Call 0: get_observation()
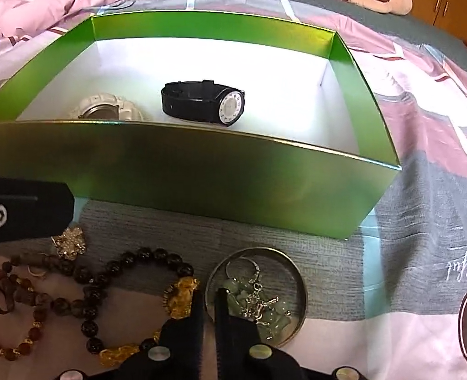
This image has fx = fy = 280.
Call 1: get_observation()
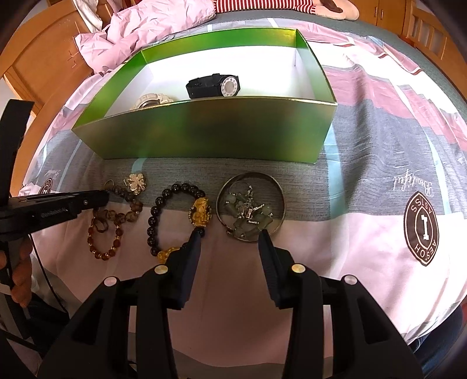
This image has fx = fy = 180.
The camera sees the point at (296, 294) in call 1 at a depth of 6 cm.
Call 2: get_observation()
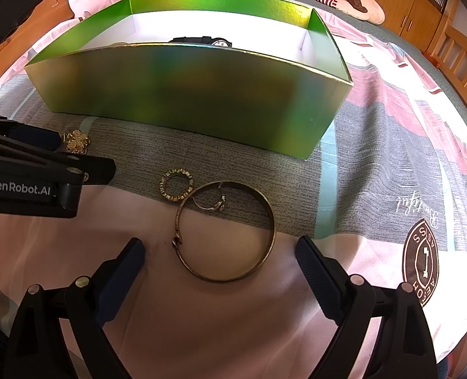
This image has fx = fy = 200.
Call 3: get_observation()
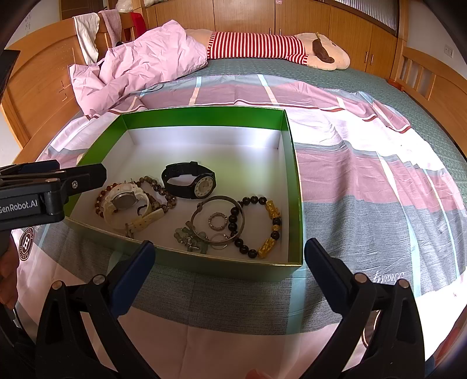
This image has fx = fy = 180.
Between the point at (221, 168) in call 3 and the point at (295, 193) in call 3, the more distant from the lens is the point at (221, 168) in call 3.
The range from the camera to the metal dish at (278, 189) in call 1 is 15 cm.
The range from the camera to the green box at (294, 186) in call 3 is 15 cm.
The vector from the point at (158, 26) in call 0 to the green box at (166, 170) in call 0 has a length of 21 cm.
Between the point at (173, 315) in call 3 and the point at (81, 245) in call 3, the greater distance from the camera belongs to the point at (81, 245) in call 3.
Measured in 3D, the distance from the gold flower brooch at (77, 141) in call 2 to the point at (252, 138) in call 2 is 14 cm.
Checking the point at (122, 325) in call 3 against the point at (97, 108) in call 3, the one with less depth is the point at (122, 325) in call 3.
